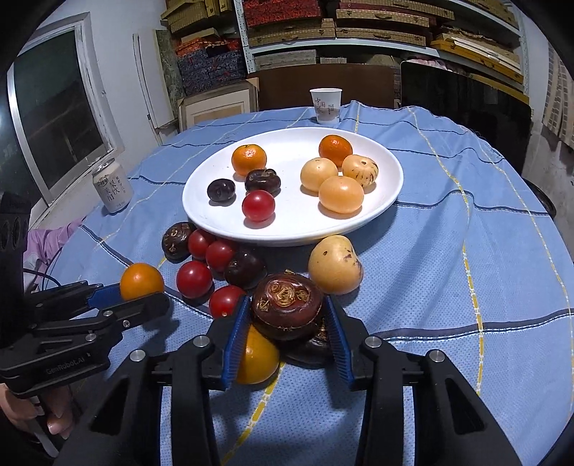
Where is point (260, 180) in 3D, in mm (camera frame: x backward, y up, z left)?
(-232, 70, 31)

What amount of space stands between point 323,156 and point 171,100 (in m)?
1.66

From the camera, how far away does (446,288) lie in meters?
0.14

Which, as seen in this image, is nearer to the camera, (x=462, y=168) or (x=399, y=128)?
(x=462, y=168)

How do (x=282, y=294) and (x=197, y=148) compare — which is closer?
(x=282, y=294)

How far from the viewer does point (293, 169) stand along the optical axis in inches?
11.36

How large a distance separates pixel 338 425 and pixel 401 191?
0.25 metres

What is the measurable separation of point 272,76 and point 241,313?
145.3 cm

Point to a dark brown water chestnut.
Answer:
(287, 305)

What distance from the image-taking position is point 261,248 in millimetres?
202

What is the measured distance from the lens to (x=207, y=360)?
69 millimetres

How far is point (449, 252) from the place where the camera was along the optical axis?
0.15 m

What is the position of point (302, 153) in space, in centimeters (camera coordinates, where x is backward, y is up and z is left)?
(-31.7, 13.8, -2.1)

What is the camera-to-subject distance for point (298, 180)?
0.27 meters

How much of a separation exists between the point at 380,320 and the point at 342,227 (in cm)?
7.1

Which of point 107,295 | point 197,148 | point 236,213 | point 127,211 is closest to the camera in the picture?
point 107,295

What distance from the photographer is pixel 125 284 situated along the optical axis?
0.13 meters

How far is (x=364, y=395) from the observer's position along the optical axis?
0.341 feet
